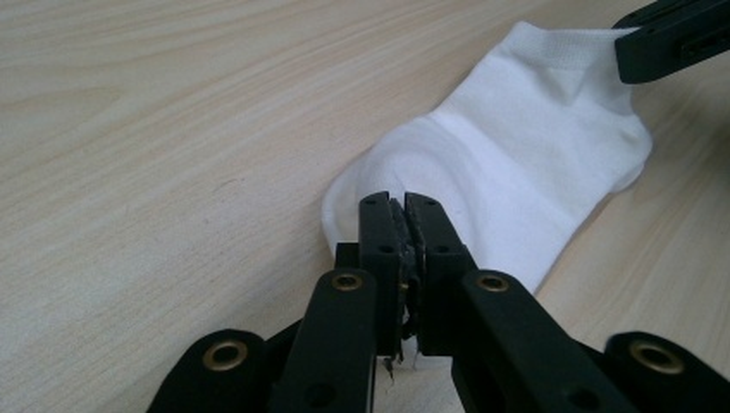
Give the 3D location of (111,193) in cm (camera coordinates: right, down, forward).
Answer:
(-8.6, -0.4, 12.6)

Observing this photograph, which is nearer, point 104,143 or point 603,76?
point 104,143

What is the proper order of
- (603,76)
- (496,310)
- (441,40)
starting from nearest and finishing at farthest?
1. (496,310)
2. (603,76)
3. (441,40)

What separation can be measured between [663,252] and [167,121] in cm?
22.3

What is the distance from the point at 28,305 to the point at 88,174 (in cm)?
4.5

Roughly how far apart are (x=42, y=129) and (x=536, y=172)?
0.192 meters

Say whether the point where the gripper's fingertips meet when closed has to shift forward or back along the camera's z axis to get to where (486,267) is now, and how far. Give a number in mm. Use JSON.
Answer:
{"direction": "forward", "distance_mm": 20}

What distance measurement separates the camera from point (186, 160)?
138 mm

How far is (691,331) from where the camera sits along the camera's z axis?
0.502 ft

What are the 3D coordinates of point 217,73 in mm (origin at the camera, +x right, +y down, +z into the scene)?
(-64, -58, 162)

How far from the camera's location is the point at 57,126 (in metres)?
0.133

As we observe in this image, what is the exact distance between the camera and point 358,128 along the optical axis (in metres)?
0.166

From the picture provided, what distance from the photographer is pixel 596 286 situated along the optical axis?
0.501 feet

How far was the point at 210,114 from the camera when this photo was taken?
0.151 meters

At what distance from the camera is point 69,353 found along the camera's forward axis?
10.1cm

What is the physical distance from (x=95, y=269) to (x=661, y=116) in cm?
29.7

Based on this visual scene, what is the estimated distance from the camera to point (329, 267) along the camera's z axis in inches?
5.05

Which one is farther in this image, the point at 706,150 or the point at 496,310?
the point at 706,150

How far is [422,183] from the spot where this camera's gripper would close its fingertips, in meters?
0.025

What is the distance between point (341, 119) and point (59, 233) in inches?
4.30

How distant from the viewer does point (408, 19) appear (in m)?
0.215

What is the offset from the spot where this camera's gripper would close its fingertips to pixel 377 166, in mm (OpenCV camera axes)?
(-5, -21, 14)

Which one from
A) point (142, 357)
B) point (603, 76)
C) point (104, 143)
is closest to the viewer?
point (142, 357)

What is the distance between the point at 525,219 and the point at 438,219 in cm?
7.8

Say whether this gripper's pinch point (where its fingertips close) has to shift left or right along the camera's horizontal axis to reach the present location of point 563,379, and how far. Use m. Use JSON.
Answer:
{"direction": "right", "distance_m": 0.016}

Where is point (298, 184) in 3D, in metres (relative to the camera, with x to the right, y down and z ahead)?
(-0.026, -0.008, 0.144)

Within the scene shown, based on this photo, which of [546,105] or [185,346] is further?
[546,105]
